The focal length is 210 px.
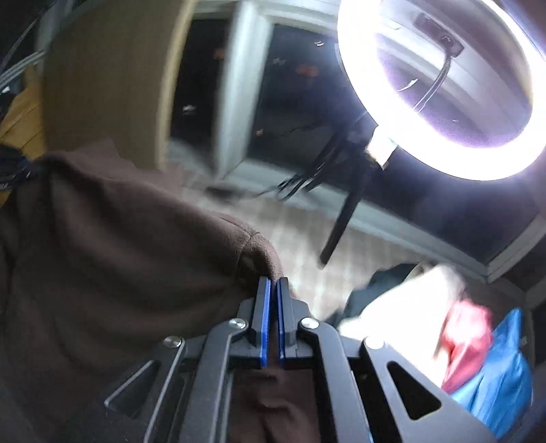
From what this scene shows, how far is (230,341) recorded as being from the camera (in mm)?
67

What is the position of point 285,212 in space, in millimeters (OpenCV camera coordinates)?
(25, -26, 355)

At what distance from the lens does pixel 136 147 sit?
0.880ft

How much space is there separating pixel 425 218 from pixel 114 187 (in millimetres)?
515

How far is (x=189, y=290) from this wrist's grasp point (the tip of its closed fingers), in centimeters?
6.4

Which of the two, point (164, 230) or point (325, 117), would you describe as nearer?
point (164, 230)

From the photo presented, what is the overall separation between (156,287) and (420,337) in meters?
0.248

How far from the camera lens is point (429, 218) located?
35.2cm

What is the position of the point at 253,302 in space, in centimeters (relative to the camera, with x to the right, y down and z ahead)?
(-0.9, 3.6, 9.6)

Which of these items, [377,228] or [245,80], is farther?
[377,228]

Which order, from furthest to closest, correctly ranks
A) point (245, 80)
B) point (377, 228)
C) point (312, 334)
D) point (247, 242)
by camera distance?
point (377, 228), point (245, 80), point (247, 242), point (312, 334)

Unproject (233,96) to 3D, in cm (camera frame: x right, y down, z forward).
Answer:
(-5.8, -20.4, 27.4)

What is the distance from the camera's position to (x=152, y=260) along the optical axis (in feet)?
0.472

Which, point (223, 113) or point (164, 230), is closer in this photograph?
point (164, 230)

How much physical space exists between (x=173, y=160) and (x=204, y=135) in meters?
0.083

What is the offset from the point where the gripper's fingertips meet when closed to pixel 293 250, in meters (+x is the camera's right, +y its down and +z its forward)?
(0.033, -0.001, 0.180)

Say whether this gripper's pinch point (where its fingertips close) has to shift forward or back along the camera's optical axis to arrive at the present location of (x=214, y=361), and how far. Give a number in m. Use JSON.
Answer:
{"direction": "back", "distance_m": 0.074}

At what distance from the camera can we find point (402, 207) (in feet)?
1.180

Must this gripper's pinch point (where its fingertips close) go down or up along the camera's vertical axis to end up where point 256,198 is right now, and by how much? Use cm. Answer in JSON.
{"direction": "up", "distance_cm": 8.8}

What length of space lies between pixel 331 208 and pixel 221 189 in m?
0.206

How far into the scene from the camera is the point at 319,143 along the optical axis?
0.333m

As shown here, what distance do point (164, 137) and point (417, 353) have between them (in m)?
0.421

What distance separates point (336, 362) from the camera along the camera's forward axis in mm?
54

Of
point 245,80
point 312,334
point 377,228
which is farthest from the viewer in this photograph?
point 377,228

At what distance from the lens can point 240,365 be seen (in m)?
0.064

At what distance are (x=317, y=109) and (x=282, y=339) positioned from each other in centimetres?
32.6

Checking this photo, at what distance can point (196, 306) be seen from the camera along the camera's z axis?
0.142 meters
